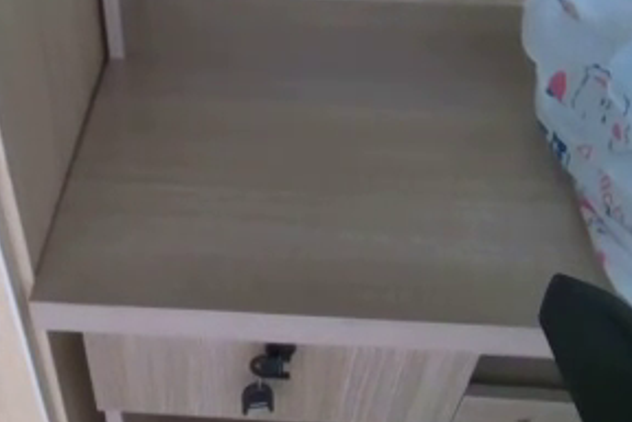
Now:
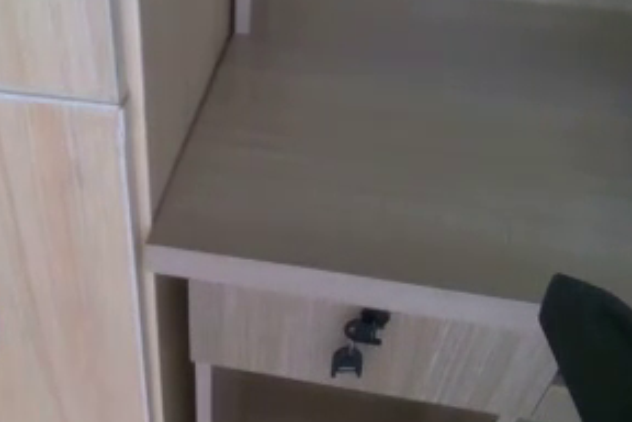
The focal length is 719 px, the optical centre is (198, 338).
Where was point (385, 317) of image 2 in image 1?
[290, 350]
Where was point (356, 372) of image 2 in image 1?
[268, 406]
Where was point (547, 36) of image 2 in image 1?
[425, 37]
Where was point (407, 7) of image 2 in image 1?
[284, 17]
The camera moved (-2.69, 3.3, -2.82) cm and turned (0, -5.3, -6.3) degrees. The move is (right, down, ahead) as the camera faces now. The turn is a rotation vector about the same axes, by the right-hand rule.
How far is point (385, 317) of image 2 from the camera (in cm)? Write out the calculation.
In image 1: (290, 350)
Lens distortion: small
Without the rotation = (290, 350) rotated by (0, 5.3, 6.3) degrees = (357, 364)
Disparity in y = 364 - 317 = 47 px
Pixels from centre = 364 - 338 = 26 px
Depth = (focal length × move down - pixels from centre × move ahead) / disparity = (719 × 3.3 - 26 × (-2.82)) / 47 = (2372.7 - (-73.32)) / 47 = 2446.02 / 47 = 52.0 cm
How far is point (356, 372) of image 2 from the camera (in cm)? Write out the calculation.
In image 1: (268, 406)
Lens distortion: small
Without the rotation = (268, 406) rotated by (0, 5.3, 6.3) degrees = (328, 418)
Disparity in y = 418 - 372 = 46 px
Pixels from centre = 418 - 338 = 80 px
Depth = (focal length × move down - pixels from centre × move ahead) / disparity = (719 × 3.3 - 80 × (-2.82)) / 46 = (2372.7 - (-225.6)) / 46 = 2598.3 / 46 = 56.5 cm
